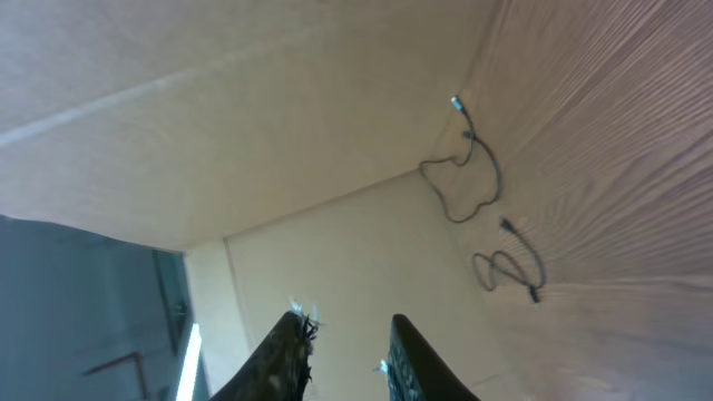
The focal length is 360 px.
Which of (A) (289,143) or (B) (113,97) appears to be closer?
(B) (113,97)

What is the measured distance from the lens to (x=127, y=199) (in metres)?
0.595

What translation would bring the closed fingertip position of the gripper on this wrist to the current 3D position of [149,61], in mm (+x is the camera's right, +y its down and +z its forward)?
(-202, -171, 262)

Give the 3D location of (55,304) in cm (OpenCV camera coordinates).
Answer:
(-195.1, 69.5, 234.1)

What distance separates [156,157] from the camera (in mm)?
515

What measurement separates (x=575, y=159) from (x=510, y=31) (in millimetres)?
185

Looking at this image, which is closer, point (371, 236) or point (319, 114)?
point (319, 114)

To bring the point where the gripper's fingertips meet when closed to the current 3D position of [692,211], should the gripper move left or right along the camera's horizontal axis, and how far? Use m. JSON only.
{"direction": "right", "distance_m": 0.301}

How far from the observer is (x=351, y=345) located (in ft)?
3.037

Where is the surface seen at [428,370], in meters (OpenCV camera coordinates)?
(0.013, 0.031, 0.064)

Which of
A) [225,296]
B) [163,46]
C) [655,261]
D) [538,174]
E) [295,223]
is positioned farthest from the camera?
[295,223]

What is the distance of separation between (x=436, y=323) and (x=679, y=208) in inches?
28.66

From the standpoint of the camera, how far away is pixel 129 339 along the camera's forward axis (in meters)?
2.462

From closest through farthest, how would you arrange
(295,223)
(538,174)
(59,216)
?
1. (538,174)
2. (59,216)
3. (295,223)

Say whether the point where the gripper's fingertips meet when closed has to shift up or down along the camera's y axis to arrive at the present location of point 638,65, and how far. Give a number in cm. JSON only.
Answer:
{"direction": "up", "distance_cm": 15.3}

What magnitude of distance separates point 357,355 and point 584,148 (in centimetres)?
73.1

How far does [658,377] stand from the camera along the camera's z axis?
1.428 ft

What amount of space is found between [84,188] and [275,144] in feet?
0.936

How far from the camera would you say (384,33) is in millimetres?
448

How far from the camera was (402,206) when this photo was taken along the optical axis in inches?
41.34

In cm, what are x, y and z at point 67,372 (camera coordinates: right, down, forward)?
(-180.6, 110.1, 226.2)

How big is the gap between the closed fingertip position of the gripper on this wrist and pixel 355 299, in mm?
895

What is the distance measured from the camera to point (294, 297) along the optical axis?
935mm

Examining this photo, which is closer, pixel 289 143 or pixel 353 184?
pixel 289 143

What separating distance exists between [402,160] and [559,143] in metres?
0.511

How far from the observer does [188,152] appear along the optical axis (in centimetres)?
53.0

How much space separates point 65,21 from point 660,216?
56.1 centimetres
